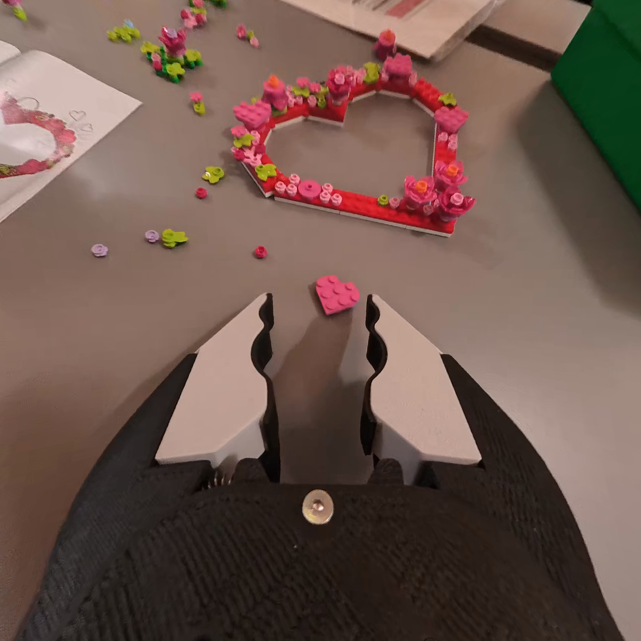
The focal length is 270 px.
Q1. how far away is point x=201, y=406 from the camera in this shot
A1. 2.9 inches.

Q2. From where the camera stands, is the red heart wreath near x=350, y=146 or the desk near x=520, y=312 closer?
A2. The desk.

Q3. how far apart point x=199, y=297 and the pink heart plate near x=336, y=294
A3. 3.3 inches.

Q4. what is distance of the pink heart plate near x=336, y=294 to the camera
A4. 6.4 inches.

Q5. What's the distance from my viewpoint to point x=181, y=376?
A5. 3.3 inches.

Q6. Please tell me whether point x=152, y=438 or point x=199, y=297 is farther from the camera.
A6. Point x=199, y=297.

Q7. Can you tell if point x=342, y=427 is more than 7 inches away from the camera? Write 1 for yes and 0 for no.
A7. 0

